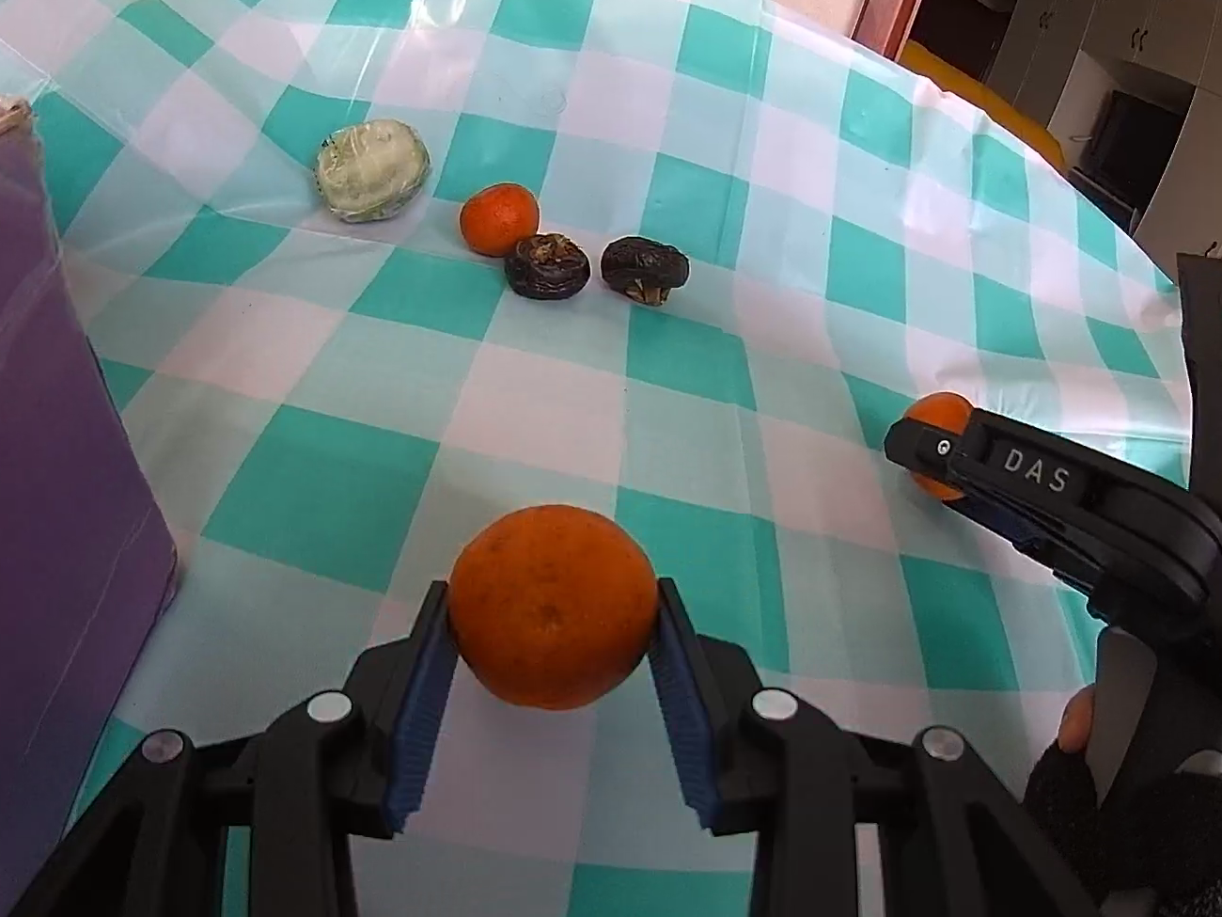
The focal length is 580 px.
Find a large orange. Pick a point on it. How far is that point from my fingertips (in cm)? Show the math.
Where the fingertips would meet: at (554, 606), depth ≈ 13.1 cm
Large orange: at (549, 593), depth ≈ 9.9 cm
Forward = object depth - fingertip depth = 9.9 - 13.1 = -3.2 cm
Right of the fingertips ≈ -0.1 cm
Down from the fingertips ≈ -1.1 cm
Total distance = √(forward² + right² + down²) = √((-3.2)² + (-0.1)² + (-1.1)²) = 3.4 cm
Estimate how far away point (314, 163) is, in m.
0.273
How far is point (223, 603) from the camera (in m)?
0.128
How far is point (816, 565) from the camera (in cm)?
17.8
